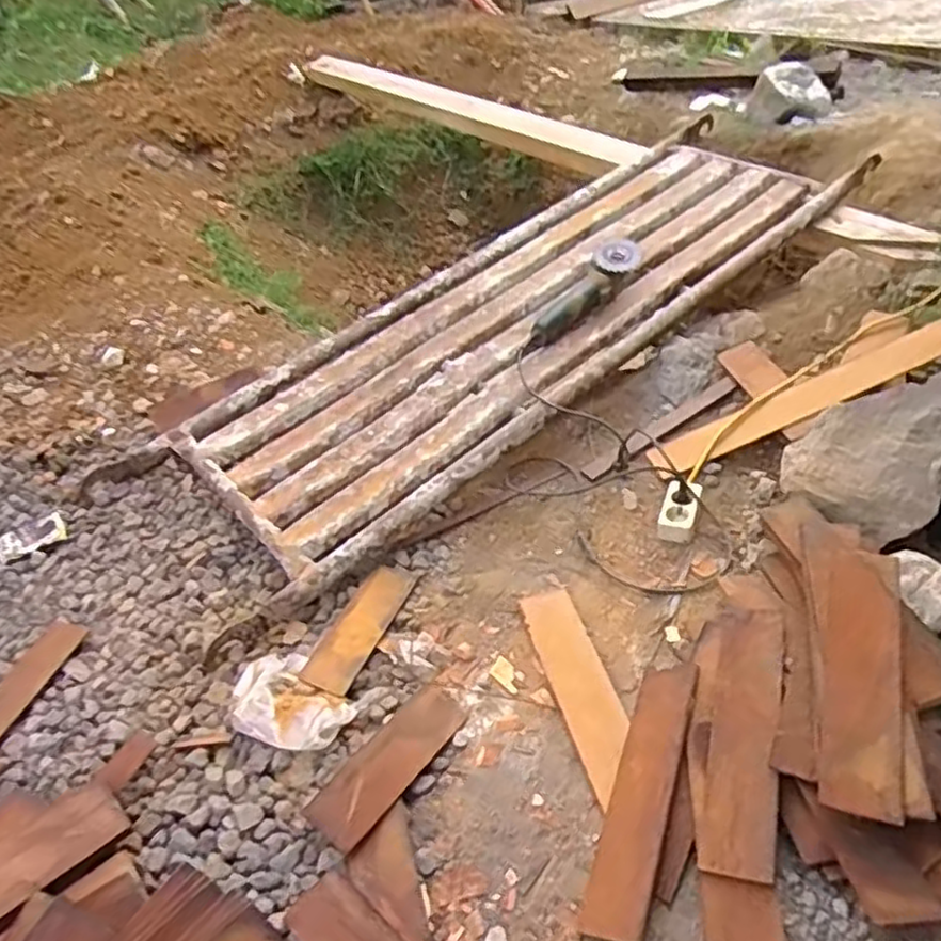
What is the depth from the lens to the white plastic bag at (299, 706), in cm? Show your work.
Edges: (229, 711), (358, 711)
Real size across the view ≈ 17.9 cm
Size in the image = 358 - 229 = 129 px
Focal length ≈ 740 px
Depth = focal length * real size / size in the image = 740 * 17.9 / 129 = 102.7 cm
